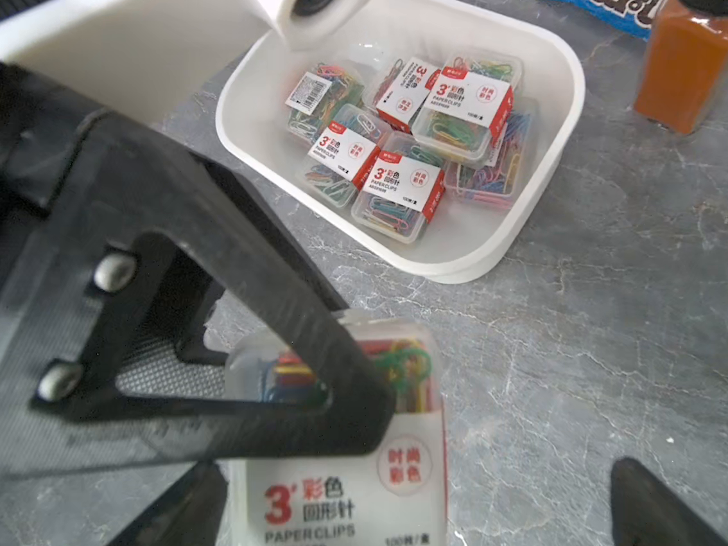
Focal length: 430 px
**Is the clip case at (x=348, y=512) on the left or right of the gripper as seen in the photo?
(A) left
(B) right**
(A) left

